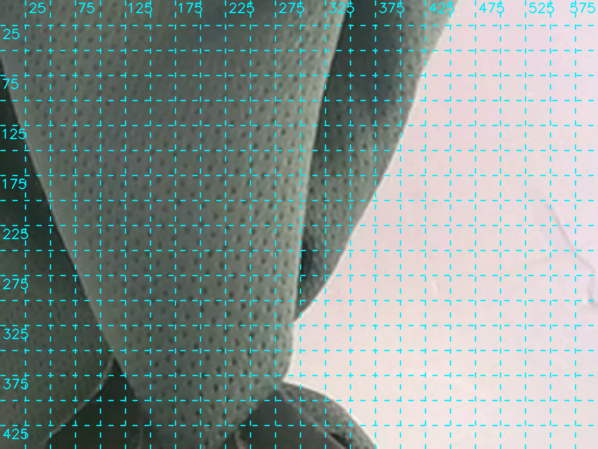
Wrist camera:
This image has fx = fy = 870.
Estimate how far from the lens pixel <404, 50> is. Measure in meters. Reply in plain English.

0.109m from the camera.

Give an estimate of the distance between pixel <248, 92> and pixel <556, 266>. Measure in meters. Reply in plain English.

Close to 0.459m.

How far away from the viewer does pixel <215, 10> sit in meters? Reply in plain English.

Looks like 0.101m.

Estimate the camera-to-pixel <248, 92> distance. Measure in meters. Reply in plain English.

Estimated at 0.095m.

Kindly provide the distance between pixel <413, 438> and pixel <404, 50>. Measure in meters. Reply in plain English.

The distance is about 0.487m.

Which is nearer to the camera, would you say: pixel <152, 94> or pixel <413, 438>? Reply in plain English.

Pixel <152, 94> is the nearer one.

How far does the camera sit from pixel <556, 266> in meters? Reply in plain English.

Close to 0.525m.

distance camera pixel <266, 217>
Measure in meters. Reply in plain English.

The camera is 0.095m from pixel <266, 217>.

